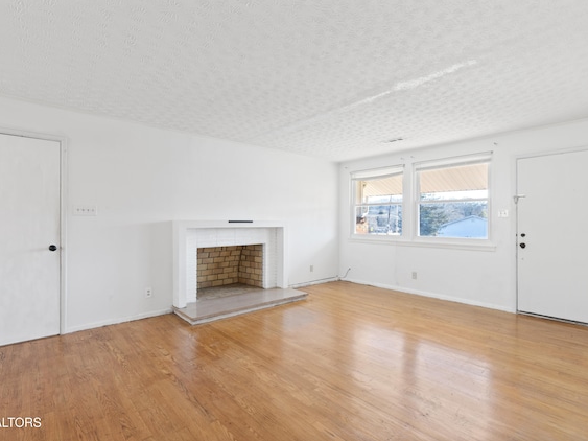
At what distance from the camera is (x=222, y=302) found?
4262 millimetres

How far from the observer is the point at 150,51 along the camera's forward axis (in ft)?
7.29

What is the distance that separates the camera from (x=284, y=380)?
94.8 inches

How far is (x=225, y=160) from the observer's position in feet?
15.2

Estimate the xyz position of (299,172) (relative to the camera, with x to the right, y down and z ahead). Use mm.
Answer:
(84, -885, 5738)

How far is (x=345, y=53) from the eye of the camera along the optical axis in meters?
2.31

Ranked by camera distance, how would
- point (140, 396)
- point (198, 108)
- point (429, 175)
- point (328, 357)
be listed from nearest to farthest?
point (140, 396)
point (328, 357)
point (198, 108)
point (429, 175)

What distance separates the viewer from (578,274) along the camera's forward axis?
3.86 meters

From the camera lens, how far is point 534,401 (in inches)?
86.7

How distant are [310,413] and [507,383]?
1588 mm

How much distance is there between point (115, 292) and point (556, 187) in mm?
5602

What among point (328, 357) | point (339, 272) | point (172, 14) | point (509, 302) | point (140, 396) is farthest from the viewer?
point (339, 272)

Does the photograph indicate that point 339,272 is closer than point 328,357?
No

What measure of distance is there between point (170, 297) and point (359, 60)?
3.57 metres

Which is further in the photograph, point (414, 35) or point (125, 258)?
point (125, 258)

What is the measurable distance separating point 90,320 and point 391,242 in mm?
4719

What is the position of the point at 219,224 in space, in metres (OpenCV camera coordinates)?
(-1.07, 0.05, 4.37)

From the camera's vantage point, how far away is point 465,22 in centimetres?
197

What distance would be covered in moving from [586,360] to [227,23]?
159 inches

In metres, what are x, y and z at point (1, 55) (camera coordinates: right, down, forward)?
(-2.21, -1.24, 2.23)

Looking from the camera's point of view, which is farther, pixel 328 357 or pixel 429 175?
pixel 429 175

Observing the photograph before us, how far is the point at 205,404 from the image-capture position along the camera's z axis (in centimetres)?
207

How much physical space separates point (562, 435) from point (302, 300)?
3.26m
